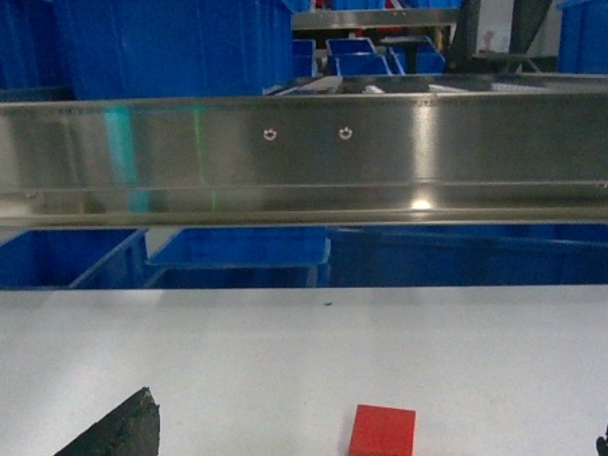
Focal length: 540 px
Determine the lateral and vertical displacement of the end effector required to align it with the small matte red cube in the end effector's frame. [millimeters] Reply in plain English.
16 millimetres to the right and 156 millimetres down, then it's aligned.
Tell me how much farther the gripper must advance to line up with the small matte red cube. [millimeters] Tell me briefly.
The small matte red cube is 141 millimetres ahead.
